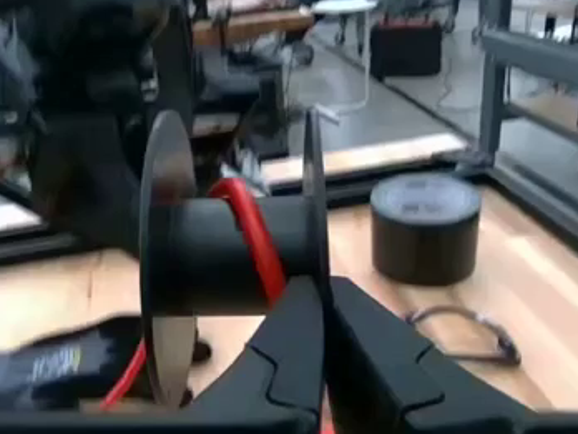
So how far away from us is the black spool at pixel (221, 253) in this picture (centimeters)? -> 11.6 centimeters
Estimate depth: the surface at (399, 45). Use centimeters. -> 404.0 centimeters
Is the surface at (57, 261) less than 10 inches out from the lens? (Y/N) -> N
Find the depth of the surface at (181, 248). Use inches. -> 4.6 inches
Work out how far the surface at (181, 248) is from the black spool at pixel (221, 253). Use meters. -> 0.009 meters
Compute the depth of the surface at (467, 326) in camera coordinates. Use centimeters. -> 47.8 centimeters
